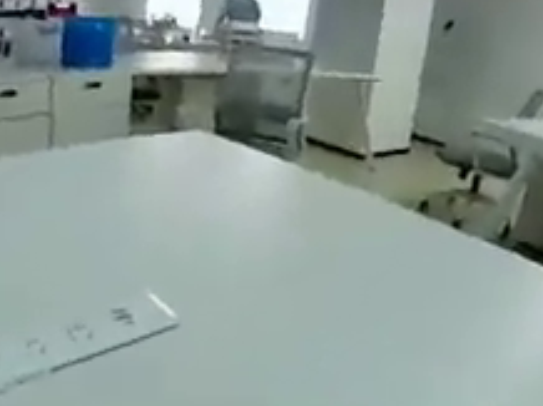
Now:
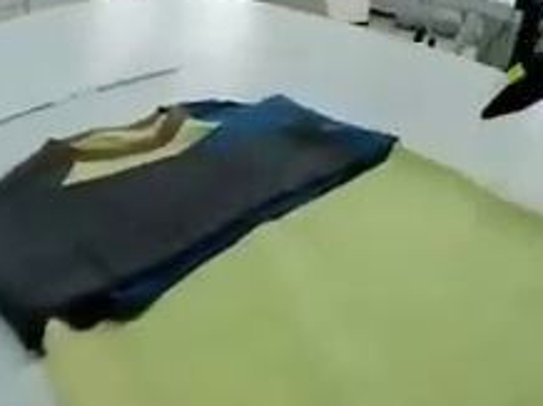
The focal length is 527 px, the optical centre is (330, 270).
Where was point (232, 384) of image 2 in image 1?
out of view
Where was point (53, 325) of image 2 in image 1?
out of view
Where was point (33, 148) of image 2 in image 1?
out of view
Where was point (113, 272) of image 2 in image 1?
out of view
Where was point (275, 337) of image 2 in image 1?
out of view
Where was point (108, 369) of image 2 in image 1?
out of view
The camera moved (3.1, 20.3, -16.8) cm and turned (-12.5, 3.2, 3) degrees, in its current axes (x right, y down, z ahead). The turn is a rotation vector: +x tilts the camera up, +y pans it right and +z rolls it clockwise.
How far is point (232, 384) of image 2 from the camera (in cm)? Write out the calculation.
In image 1: out of view, so can't triangulate
Depth ≈ 23.1 cm
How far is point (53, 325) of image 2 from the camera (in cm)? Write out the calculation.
In image 1: out of view, so can't triangulate
Depth ≈ 23.1 cm
